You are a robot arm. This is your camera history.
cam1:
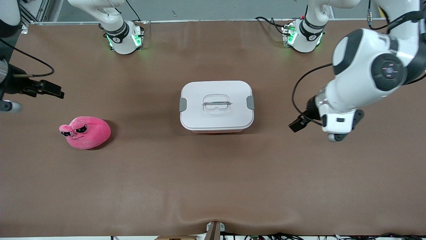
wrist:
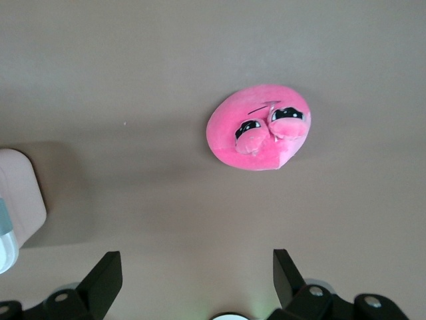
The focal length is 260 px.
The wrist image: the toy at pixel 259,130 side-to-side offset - right 7.5 cm
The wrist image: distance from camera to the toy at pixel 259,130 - 36.2 cm
